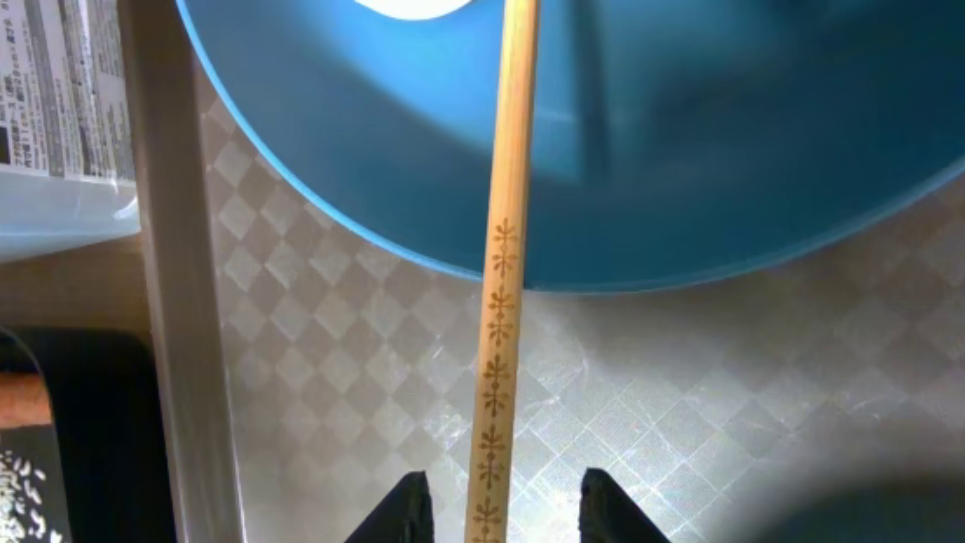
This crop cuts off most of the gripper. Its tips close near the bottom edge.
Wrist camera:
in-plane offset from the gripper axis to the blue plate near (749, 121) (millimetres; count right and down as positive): +61, -56
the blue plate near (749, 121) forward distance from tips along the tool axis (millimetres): 71
